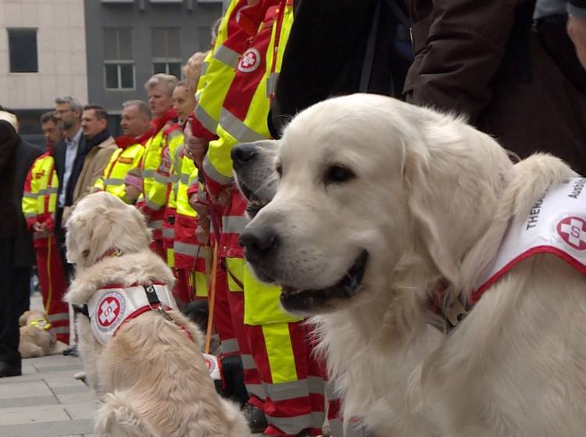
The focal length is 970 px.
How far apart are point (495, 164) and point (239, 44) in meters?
3.13

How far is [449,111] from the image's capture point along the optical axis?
9.65 ft

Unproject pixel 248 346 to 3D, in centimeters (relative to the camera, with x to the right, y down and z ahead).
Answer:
(-25, 70, 532)

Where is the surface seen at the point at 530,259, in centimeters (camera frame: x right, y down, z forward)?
(54, 9, 220)

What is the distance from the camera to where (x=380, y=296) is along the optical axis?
7.77 ft

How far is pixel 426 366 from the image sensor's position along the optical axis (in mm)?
2293

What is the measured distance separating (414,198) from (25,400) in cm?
554

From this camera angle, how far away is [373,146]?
230 centimetres

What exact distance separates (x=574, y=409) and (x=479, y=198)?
0.53 metres

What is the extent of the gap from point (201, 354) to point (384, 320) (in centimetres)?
262

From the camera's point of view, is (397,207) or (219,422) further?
(219,422)

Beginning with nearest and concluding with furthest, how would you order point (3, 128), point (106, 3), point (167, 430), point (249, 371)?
point (167, 430) < point (249, 371) < point (3, 128) < point (106, 3)

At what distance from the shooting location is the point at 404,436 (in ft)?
8.06

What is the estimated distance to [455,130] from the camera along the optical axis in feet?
7.85

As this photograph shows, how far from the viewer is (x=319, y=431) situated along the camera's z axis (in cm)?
497

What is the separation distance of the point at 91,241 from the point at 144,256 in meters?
0.36

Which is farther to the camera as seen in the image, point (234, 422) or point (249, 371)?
point (249, 371)

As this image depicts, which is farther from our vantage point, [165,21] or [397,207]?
[165,21]

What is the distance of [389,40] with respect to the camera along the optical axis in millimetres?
3818

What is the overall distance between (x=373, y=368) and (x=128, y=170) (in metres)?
7.33

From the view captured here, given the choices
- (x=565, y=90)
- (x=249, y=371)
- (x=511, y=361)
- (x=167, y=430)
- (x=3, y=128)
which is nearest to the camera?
(x=511, y=361)

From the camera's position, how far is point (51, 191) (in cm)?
1048

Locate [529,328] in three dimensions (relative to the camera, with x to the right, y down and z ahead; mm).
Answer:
(523, 243, 2148)
